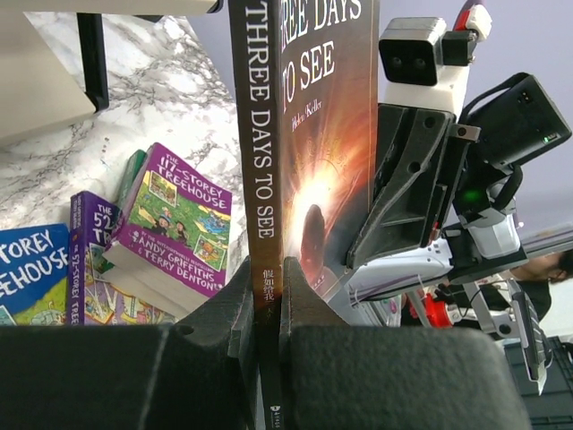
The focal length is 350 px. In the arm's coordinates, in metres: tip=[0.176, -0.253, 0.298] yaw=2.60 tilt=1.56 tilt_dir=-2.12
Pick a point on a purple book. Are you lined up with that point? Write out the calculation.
Purple book: pixel (174, 223)
Going straight down, the gripper lands at: (273, 263)
Offset right in the image ≈ 0.073 m, ignoring height (the point only appears left of the landing spot because of the viewpoint)
Offset up in the image ≈ 0.166 m
Image right, in the arm's axes = (cos(yaw), sin(yaw)) = (cos(2.60), sin(2.60)) = (-0.857, 0.516)
Image up, in the arm's axes = (-sin(yaw), cos(yaw)) = (-0.516, -0.857)
Move = offset right * image right + offset up * image up = 0.073 * (-0.857, 0.516) + 0.166 * (-0.516, -0.857) = (-0.148, -0.105) m
Target = tip + move = (0.176, -0.253) + (-0.148, -0.105) = (0.028, -0.358) m
Distance to move = sqrt((-0.148)^2 + (-0.105)^2) = 0.181 m
Lined up (within 0.02 m)? 0.181 >= 0.02, so no
